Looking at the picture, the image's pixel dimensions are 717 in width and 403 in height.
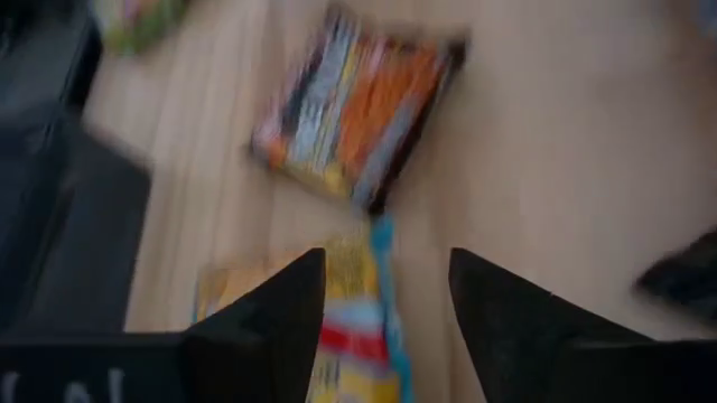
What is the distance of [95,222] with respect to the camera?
0.859 ft

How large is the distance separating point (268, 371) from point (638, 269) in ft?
0.576

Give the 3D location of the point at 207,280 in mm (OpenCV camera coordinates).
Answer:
(-94, 46, 221)

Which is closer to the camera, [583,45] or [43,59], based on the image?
[583,45]

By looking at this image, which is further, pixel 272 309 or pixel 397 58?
pixel 397 58

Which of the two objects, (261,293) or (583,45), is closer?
(261,293)

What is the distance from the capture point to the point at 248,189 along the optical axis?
0.268 meters

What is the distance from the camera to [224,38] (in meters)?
0.349

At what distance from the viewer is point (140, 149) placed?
1.106ft

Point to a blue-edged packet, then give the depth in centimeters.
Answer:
[357,319], 16.8 centimeters

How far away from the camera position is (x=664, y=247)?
162 mm

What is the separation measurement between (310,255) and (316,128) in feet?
0.445

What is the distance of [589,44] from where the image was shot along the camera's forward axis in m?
0.208

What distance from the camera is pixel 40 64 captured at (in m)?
0.452

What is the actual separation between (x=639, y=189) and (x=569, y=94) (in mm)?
64

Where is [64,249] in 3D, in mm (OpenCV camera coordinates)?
(-197, 29, 238)

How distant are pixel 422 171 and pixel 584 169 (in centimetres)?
8.5

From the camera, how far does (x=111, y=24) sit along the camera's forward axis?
1.250 ft
